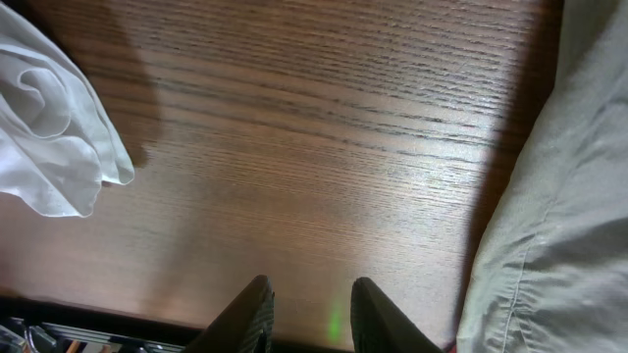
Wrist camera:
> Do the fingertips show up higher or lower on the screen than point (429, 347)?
higher
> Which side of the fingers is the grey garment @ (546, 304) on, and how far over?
right 14.8 centimeters
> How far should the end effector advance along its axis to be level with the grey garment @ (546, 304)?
approx. 7.7 centimeters
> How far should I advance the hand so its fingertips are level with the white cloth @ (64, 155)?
approx. 7.1 centimeters
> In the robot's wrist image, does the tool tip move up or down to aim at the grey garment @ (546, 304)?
down
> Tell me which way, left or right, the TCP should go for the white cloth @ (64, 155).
left
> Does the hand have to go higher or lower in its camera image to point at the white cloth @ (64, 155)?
up
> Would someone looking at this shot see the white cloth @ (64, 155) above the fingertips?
yes
